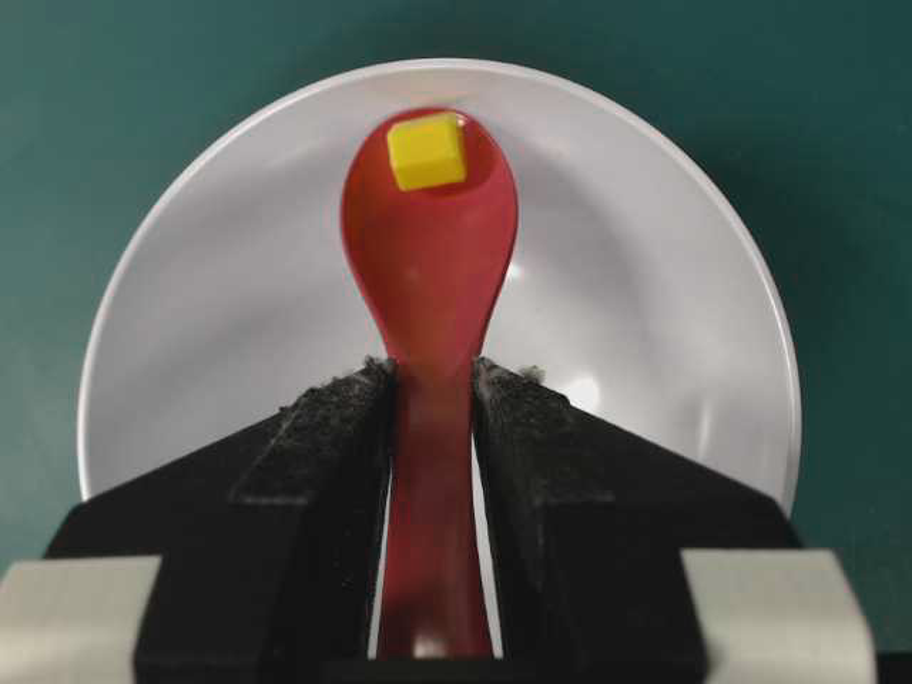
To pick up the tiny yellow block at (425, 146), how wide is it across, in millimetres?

approx. 16 millimetres

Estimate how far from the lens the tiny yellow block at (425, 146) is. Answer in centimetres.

approx. 19.7 centimetres

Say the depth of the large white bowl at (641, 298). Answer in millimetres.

approx. 220 millimetres

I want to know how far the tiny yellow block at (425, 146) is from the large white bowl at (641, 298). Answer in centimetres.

approx. 6.4 centimetres

